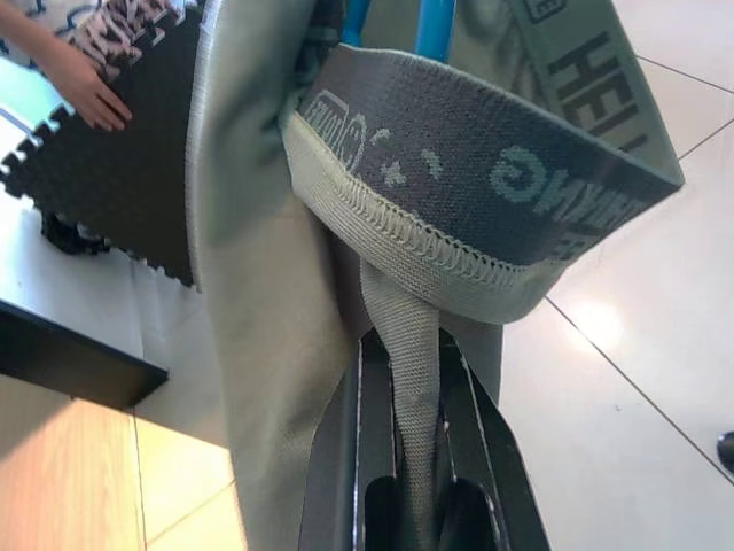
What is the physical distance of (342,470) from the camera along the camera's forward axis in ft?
0.219

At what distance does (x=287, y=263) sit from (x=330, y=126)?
0.106ft

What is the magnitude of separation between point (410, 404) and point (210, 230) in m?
0.061

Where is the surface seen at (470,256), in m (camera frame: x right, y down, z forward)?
(0.016, -0.003, 0.074)

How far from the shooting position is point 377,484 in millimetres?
65

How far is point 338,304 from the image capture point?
10.3 cm

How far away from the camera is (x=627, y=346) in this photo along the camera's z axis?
0.855m

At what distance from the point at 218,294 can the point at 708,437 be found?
0.880m

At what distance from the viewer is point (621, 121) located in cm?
13.0

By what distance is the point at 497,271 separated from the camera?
0.251 feet

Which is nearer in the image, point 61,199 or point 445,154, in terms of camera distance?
point 445,154

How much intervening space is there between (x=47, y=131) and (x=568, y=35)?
978 mm

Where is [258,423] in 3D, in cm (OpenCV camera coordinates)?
(-2.5, 3.3, 10.3)

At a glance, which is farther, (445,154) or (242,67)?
(242,67)

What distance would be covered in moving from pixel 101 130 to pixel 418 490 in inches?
38.95

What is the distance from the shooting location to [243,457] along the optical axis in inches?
4.07

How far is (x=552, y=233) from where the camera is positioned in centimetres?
7.6

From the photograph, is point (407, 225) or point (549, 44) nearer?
point (407, 225)

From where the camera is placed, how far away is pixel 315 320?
10.2 centimetres

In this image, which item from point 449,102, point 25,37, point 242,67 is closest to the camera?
point 449,102

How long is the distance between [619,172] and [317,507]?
0.219ft

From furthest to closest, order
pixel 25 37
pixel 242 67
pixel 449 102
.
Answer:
pixel 25 37, pixel 242 67, pixel 449 102

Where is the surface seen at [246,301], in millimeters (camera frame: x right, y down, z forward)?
(-28, 6, 107)
